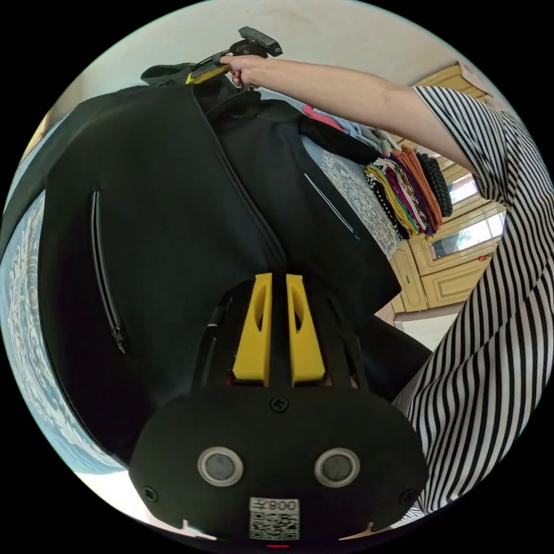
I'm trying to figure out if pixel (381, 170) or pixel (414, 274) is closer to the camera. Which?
pixel (381, 170)

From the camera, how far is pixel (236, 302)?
96 millimeters

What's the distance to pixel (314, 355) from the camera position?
69 millimeters

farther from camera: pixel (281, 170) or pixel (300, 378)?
pixel (281, 170)

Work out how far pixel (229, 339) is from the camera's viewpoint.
75 millimeters

